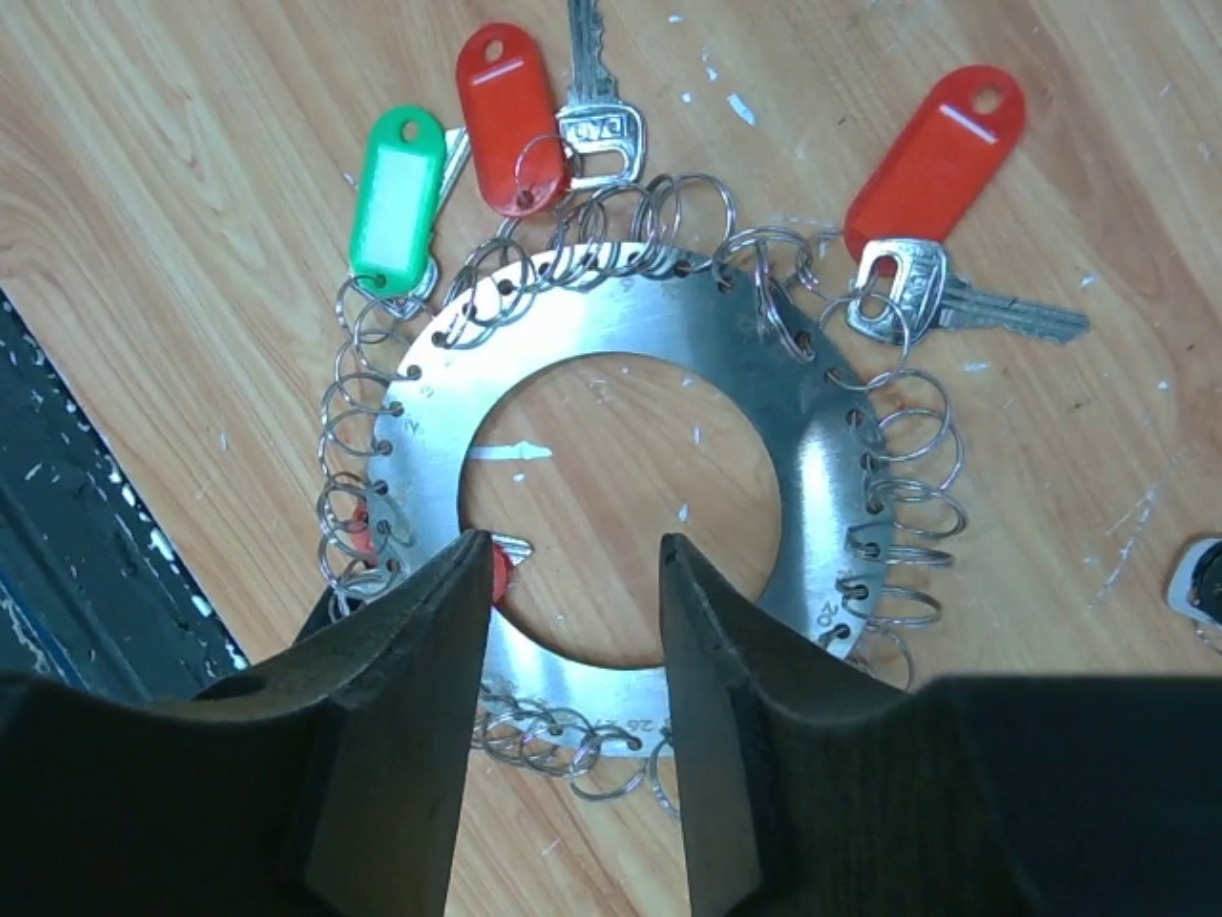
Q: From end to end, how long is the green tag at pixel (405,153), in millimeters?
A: about 49mm
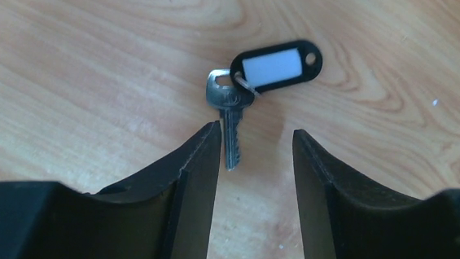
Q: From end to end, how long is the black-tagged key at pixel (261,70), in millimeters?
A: about 49mm
